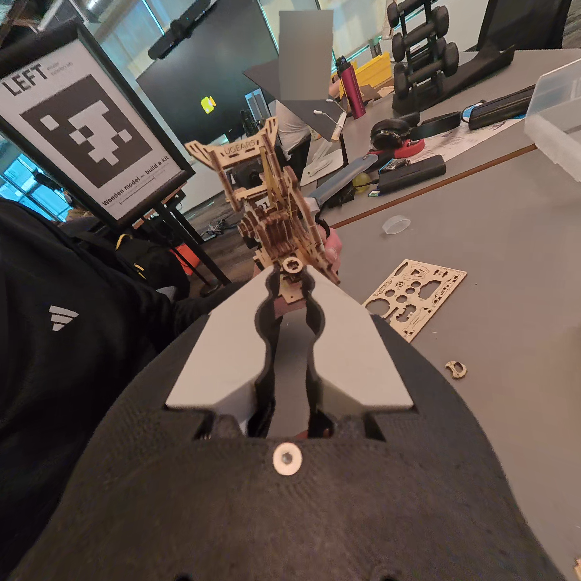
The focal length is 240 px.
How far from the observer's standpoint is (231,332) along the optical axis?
0.281 feet

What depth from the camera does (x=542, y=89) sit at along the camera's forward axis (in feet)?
1.270

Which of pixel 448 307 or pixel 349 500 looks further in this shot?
pixel 448 307

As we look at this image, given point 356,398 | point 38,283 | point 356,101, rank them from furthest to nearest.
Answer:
1. point 356,101
2. point 38,283
3. point 356,398

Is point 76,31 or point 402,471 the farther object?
point 76,31

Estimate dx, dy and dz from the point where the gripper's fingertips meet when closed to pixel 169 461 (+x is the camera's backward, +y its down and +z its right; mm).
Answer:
(104, 49, -25)

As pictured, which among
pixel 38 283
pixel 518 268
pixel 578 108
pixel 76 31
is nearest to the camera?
pixel 38 283

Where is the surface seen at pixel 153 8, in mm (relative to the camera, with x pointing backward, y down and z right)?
(-3304, -3820, -1856)

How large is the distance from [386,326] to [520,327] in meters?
0.254

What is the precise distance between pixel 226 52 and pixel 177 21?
525 millimetres

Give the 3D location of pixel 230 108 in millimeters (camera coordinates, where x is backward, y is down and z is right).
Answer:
(-3155, -2352, -773)

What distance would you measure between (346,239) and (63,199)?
548.8 centimetres

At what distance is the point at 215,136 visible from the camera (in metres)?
3.382

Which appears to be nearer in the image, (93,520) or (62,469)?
(93,520)

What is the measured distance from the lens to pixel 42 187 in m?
4.176

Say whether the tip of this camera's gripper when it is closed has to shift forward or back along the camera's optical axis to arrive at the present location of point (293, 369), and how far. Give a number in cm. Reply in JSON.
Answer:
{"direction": "forward", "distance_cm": 19.5}

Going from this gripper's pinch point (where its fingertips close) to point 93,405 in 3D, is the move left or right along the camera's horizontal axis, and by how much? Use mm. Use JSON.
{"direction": "left", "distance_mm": 185}

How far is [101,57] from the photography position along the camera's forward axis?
0.483 m

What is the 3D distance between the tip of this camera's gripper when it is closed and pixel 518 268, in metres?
0.305

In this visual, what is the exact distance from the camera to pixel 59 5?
2.763m

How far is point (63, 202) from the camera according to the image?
13.690ft

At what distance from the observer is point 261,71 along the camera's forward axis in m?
0.692

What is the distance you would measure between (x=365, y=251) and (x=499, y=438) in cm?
32.2

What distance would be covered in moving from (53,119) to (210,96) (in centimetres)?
342.3

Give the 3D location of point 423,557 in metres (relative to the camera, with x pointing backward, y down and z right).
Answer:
(-0.038, 0.042, 0.021)

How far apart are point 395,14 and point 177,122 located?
345.5 centimetres

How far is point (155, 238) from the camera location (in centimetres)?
212.1
